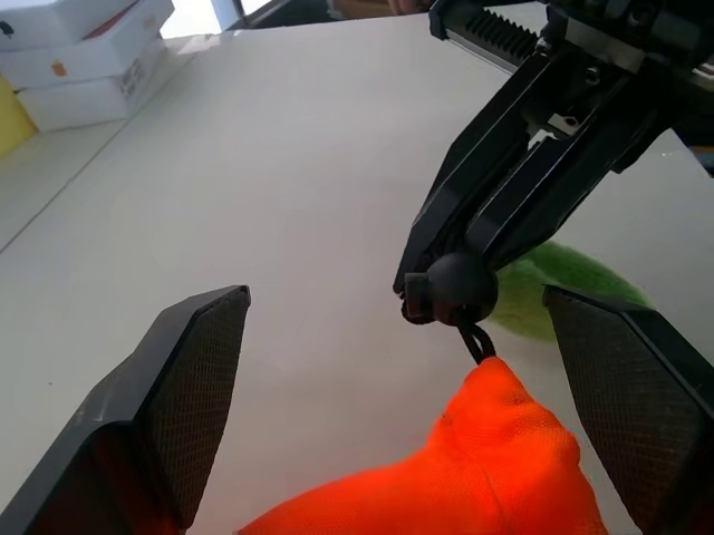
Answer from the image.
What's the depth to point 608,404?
7.7 cm.
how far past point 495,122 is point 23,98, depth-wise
23.5 cm.
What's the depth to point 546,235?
10.8 cm.
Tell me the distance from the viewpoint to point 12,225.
27.9 cm.
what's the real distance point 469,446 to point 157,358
6.1 cm.
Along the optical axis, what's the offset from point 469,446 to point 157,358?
-2.2 cm.
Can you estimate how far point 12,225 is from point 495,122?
30.6 cm.
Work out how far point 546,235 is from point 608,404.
4.5 cm.
